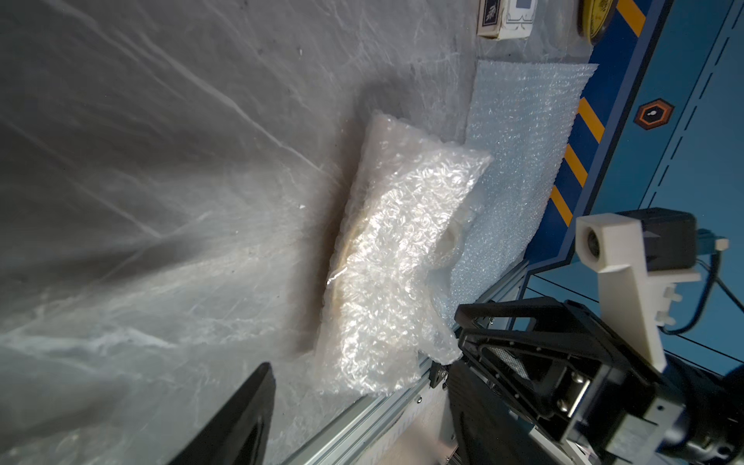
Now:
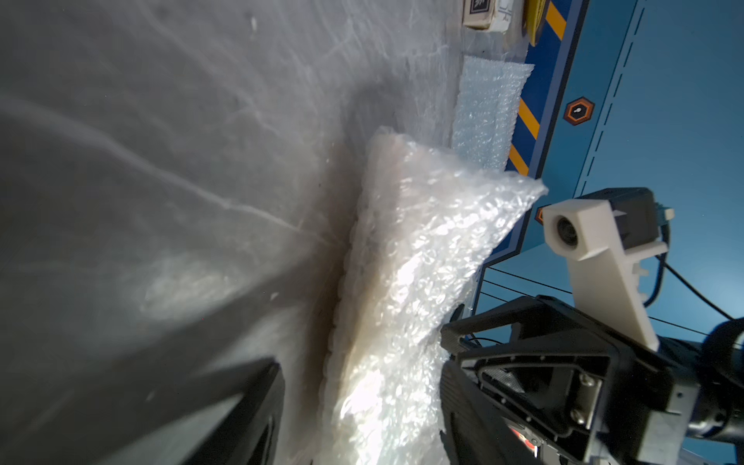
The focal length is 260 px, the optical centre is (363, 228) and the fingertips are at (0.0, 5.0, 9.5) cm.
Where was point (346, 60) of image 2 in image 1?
[358, 68]
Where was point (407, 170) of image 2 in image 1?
[385, 136]
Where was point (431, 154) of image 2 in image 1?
[405, 128]
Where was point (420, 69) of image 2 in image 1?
[426, 72]
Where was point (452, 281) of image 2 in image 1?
[428, 226]
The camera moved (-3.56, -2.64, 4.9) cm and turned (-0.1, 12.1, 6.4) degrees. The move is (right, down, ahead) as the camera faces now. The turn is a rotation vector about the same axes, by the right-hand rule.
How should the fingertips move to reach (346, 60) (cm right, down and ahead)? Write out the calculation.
In image 1: (358, 68)
Lens distortion: small
Corrected for the turn = (358, 68) rotated by (0.1, -12.1, -6.4) degrees = (283, 67)
Shift in x = 283 − 346 = -63 px
Pixels from centre = 283 − 363 = -80 px
Depth = (focal length × move right − pixels from centre × move ahead) / shift = (260 × (-3.56) − (-80) × 4.9) / (-63) = (-925.6 − (-392)) / (-63) = -533.6 / (-63) = 8.5 cm
Right of the camera ≈ -0.6 cm
Down from the camera ≈ -5.1 cm
From the fingertips = (right, down, depth) − fingertips = (-0.6, -5.1, 8.5) − (0.0, 5.0, 9.5) = (-0.6, -10.1, -1.0) cm
Is that point where the fingertips would close? no
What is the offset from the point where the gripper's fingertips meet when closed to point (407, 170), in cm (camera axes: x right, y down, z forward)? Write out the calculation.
In image 1: (385, 136)
Lens distortion: small
Corrected for the turn = (385, 136) rotated by (0.1, -12.1, -6.4) degrees = (319, 136)
Shift in x = 319 − 407 = -88 px
Pixels from centre = 319 − 363 = -44 px
Depth = (focal length × move right − pixels from centre × move ahead) / shift = (260 × (-3.56) − (-44) × 4.9) / (-88) = (-925.6 − (-215.6)) / (-88) = -710 / (-88) = 8.1 cm
Right of the camera = (x − centre x) × depth / focal length = (407 − 363) × 8.1 / 260 = 1.4 cm
Down from the camera = (y − centre y) × depth / focal length = (170 − 228) × 8.1 / 260 = -1.8 cm
From the fingertips = (right, down, depth) − fingertips = (1.4, -1.8, 8.1) − (0.0, 5.0, 9.5) = (1.4, -6.8, -1.4) cm
Is that point where the fingertips would close? no
